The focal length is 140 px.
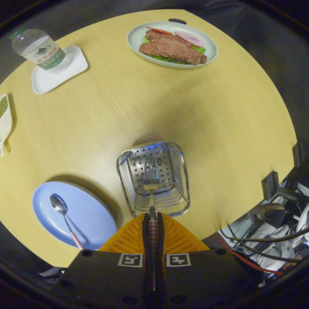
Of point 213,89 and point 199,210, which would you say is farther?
point 199,210

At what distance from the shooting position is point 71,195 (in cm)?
24.6

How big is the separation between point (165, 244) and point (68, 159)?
0.252 meters

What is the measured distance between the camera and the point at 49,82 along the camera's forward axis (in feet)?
0.700

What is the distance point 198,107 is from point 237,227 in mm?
1528

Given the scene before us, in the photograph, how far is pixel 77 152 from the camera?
248 mm

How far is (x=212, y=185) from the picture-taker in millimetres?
281

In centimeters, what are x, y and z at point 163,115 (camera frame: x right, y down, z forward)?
(1.6, -8.4, 25.7)

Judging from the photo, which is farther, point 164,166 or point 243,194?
point 243,194

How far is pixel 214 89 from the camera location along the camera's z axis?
0.260 m

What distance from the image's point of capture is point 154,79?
0.812 feet

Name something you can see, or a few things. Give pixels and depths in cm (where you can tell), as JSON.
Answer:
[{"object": "clear plastic water bottle", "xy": [41, 50]}, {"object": "round light wooden table", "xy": [143, 110], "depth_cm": 25.3}, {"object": "white square tray", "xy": [55, 75], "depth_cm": 21.4}, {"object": "narrow white divided dish", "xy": [6, 123]}, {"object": "silver spoon", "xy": [63, 209], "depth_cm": 24.4}, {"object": "silver metal fork", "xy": [151, 184]}]

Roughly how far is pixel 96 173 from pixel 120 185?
5.3 centimetres

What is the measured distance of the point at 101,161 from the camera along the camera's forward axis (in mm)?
255

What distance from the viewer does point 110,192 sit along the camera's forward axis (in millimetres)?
263

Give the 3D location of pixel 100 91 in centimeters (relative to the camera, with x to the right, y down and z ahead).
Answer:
(-10.5, -14.3, 23.9)

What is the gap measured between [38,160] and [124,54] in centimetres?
32.5
